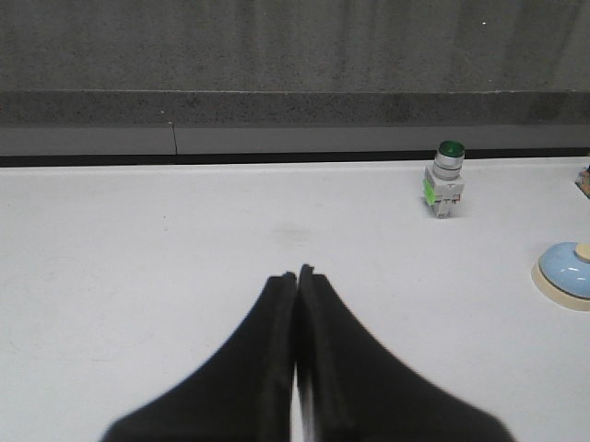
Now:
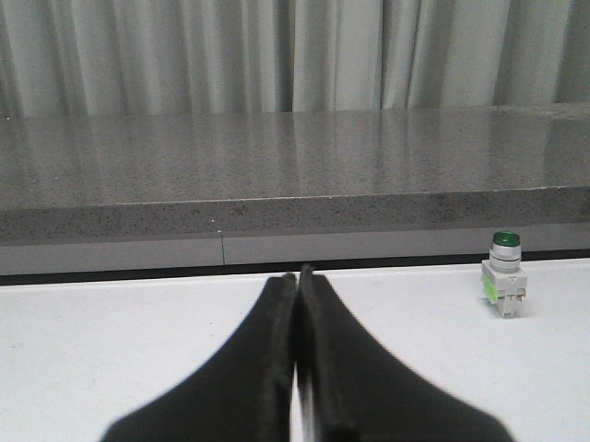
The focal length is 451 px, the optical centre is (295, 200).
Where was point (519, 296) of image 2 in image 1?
[454, 201]
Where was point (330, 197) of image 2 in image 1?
[286, 93]
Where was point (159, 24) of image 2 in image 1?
out of view
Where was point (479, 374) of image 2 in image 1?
[407, 271]
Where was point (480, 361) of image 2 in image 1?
[410, 259]
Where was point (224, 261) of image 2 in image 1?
[175, 151]
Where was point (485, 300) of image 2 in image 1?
[423, 200]
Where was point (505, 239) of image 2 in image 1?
[450, 150]
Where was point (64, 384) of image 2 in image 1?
[23, 277]
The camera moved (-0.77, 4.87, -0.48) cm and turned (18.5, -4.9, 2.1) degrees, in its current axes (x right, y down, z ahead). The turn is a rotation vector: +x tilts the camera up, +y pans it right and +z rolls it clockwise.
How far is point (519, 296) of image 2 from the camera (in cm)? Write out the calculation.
Same point in image 1: (454, 201)
Lens distortion: small
Without the rotation = (454, 201) rotated by (-18.5, 4.9, -2.1) degrees = (512, 348)
Shift in y = 348 − 296 = 52 px
Pixels from centre = 348 − 200 = 148 px
Depth = (focal length × move down − pixels from centre × move ahead) / shift = (451 × 4.87 − 148 × (-0.48)) / 52 = (2196.37 − (-71.04)) / 52 = 2267.41 / 52 = 43.6 cm
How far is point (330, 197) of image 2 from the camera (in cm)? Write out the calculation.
Same point in image 1: (286, 93)
Lens distortion: small
Without the rotation = (286, 93) rotated by (-18.5, 4.9, -2.1) degrees = (324, 240)
Shift in y = 240 − 197 = 43 px
Pixels from centre = 240 − 200 = 40 px
Depth = (focal length × move down − pixels from centre × move ahead) / shift = (451 × 4.87 − 40 × (-0.48)) / 43 = (2196.37 − (-19.2)) / 43 = 2215.57 / 43 = 51.5 cm
